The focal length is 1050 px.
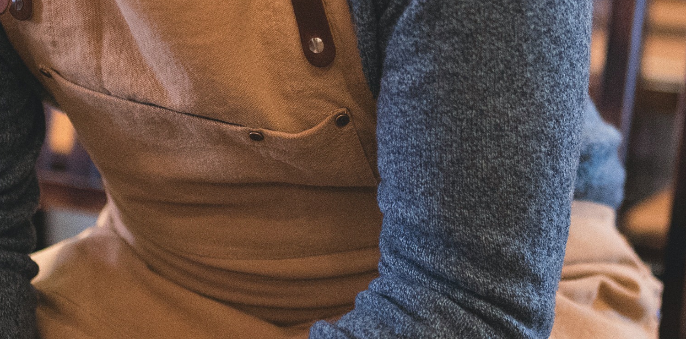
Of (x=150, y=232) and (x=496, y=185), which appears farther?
(x=150, y=232)

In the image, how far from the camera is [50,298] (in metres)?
0.67

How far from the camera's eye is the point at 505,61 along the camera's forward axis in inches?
18.6

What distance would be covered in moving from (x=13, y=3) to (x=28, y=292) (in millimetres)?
174

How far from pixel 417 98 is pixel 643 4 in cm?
43

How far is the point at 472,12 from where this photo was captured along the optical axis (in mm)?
474

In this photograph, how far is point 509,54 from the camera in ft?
1.55

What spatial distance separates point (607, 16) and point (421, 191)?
1.69 feet

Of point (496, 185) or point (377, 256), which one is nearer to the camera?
point (496, 185)

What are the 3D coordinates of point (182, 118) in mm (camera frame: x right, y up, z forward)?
(-86, 27, 581)

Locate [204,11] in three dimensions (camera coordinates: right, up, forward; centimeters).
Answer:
(-7, 8, 55)

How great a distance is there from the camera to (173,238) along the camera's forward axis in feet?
2.15

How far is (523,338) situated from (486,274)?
1.7 inches

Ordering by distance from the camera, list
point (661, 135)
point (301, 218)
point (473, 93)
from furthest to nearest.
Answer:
point (661, 135)
point (301, 218)
point (473, 93)

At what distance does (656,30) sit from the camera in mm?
1982

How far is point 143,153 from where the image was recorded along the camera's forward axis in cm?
63

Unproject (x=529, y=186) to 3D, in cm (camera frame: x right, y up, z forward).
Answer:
(9, -1, 48)

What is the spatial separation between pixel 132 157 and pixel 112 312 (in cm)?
10

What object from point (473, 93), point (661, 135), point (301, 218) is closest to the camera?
point (473, 93)

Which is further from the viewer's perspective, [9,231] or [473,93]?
[9,231]

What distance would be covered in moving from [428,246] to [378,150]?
0.20 feet

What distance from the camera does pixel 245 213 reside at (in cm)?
62

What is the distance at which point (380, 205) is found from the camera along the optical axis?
520mm
